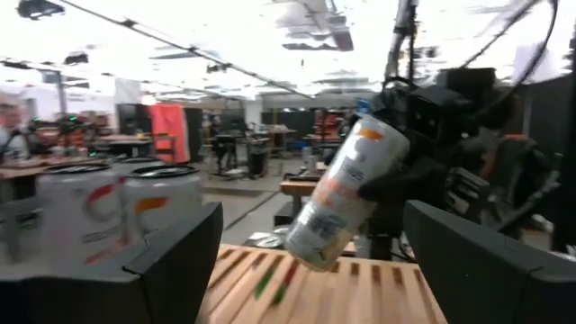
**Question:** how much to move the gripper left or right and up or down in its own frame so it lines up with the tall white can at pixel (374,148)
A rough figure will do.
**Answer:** Right: 7 cm, down: 2 cm

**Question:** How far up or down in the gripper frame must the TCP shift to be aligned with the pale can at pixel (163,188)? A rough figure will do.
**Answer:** Down: 4 cm

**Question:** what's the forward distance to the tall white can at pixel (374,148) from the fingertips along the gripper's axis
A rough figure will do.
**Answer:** 16 cm

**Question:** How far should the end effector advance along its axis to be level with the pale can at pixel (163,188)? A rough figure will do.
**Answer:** 10 cm

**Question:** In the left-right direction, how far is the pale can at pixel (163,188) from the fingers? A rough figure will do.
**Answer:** Left: 10 cm

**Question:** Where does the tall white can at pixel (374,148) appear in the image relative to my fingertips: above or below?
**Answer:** Above

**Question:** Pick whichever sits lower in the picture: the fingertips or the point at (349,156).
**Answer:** The fingertips

